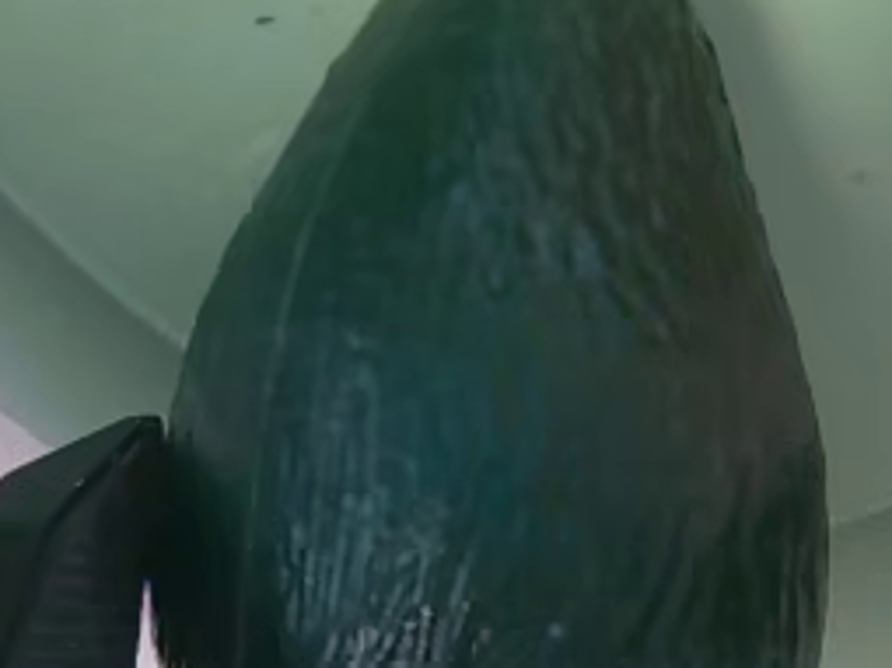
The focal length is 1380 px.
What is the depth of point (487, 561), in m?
0.099
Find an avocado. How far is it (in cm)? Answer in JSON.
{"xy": [487, 589], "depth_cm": 9.9}
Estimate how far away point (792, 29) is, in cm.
14.9
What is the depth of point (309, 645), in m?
0.102
